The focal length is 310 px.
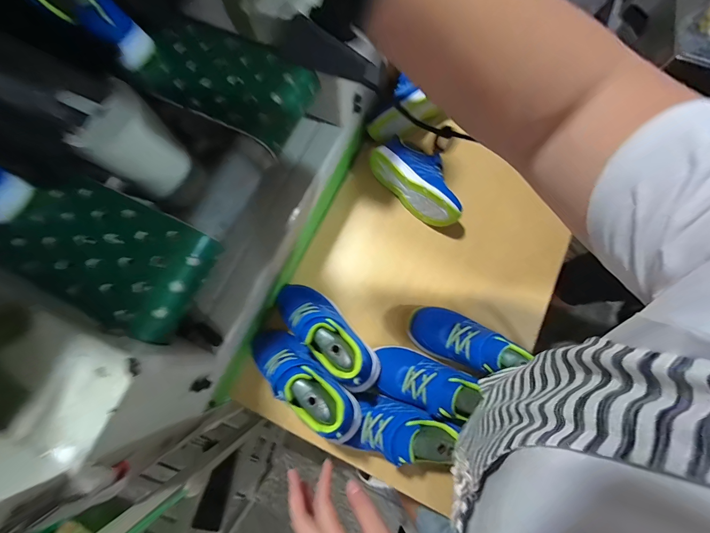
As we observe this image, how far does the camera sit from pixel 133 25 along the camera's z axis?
0.423m

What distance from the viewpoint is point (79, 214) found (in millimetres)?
387

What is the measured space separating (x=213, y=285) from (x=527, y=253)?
1.827 feet

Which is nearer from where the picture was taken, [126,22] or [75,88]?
[75,88]

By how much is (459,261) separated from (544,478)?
1.473 ft

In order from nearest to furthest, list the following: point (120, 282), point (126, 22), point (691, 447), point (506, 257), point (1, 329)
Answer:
point (691, 447) → point (1, 329) → point (120, 282) → point (126, 22) → point (506, 257)

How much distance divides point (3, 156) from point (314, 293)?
461 mm

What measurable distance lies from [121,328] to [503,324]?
60.4 cm

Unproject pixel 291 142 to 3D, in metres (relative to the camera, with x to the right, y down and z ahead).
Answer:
(-0.113, -0.224, 0.556)

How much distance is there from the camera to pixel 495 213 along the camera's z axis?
591 millimetres

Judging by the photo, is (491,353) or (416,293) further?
(416,293)

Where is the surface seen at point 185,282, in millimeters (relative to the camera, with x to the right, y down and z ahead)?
(-209, 19, 380)

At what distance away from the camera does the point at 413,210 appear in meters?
0.637

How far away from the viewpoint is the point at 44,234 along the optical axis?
38.3 cm

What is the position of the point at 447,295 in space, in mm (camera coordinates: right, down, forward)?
(185, 59, 608)

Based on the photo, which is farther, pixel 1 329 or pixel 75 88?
pixel 75 88

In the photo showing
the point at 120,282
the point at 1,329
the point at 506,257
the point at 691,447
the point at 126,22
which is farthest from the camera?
the point at 506,257

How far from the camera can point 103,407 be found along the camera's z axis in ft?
0.921

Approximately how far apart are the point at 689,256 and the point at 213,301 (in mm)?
503

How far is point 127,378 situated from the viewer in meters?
0.288

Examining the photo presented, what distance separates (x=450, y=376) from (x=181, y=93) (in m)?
0.571

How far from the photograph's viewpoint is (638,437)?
163 mm

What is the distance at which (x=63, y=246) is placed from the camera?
0.374 metres
